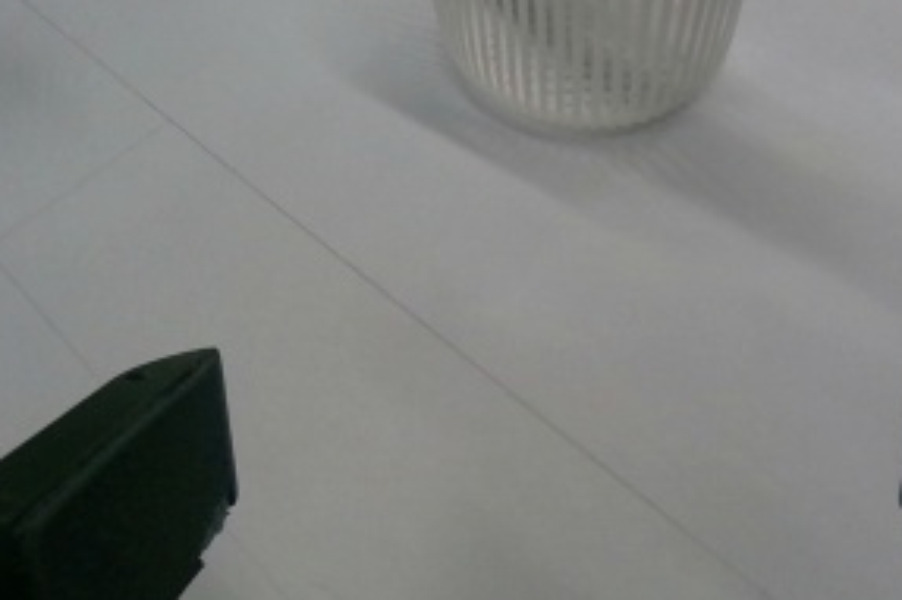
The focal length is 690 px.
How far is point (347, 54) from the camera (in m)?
0.32
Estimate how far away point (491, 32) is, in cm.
25.3
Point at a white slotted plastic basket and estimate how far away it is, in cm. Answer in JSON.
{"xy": [589, 42], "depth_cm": 23.6}
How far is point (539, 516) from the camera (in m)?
0.20
